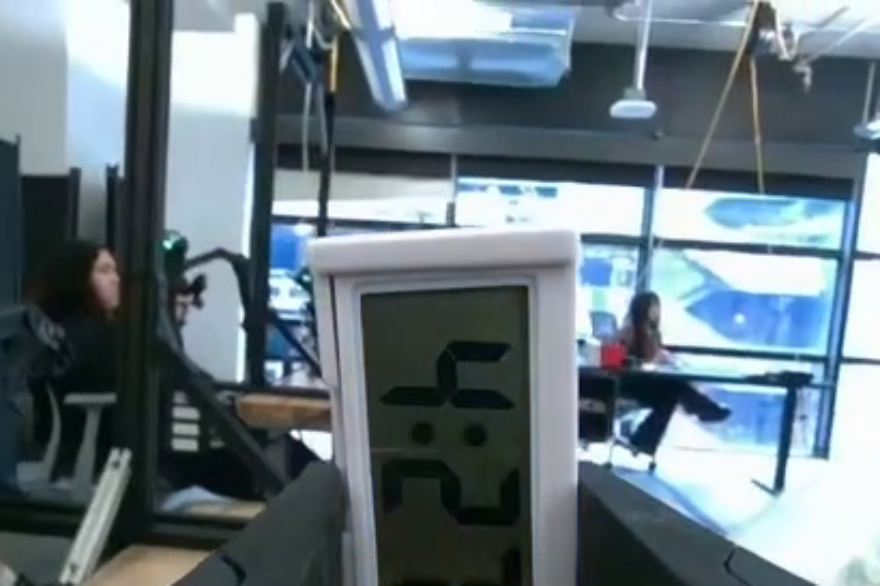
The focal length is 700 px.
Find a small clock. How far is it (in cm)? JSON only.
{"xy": [443, 301], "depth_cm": 9.7}
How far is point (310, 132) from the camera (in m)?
3.801
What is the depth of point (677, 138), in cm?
400.2
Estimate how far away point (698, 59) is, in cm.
393.0
